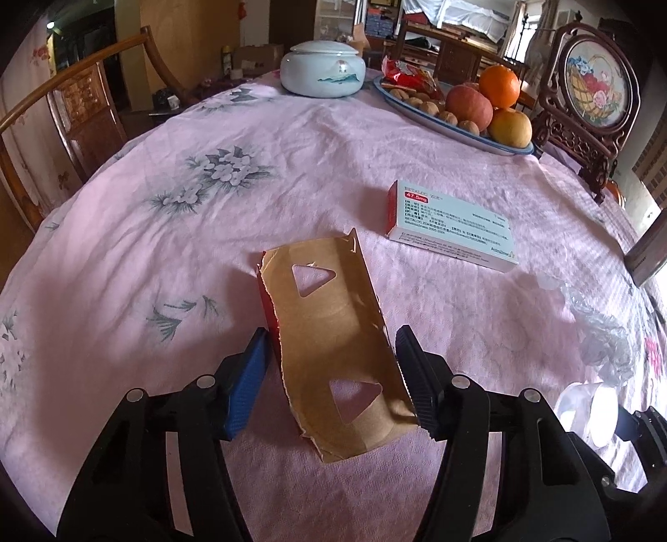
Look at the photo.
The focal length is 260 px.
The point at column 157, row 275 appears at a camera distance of 13.2 centimeters.
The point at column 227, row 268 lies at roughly 14.0 centimeters from the camera.
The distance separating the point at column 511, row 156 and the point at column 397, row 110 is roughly 18.6 centimeters.
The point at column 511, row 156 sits 29.1 centimeters from the camera.
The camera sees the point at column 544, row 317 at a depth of 14.1 centimeters.
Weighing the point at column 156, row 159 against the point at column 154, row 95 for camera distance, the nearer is the point at column 156, row 159.
